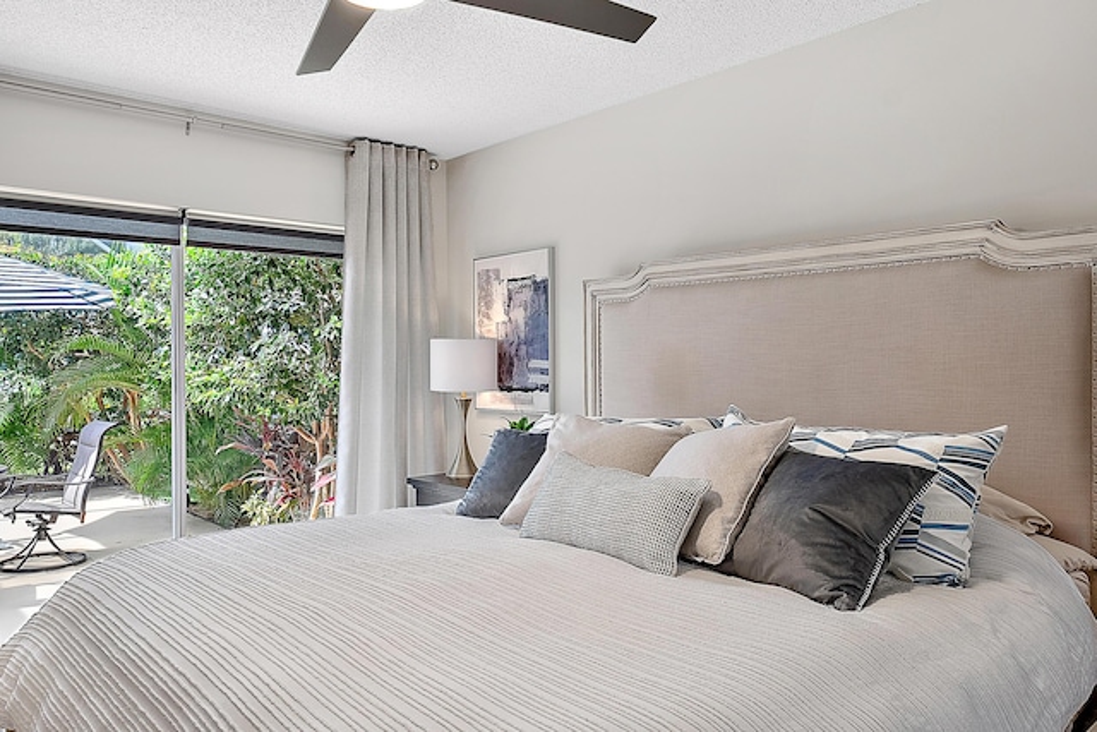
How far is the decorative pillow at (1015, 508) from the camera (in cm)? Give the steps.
Opposite edges: (980, 496), (1052, 532)
Real span ≈ 23.0 cm
Span in the image = √((1052 − 980)² + (532 − 496)²) = 80 px
Focal length ≈ 820 px
Distance = focal length × real span ÷ span in the image = 820 × 23.0 ÷ 80 = 235.8 cm
